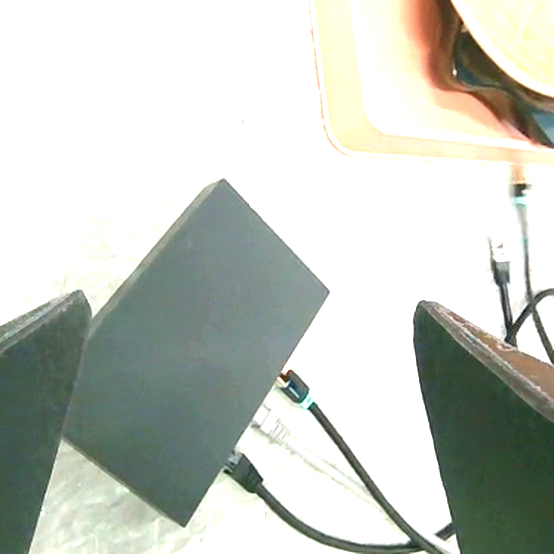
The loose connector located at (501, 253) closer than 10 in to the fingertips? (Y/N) N
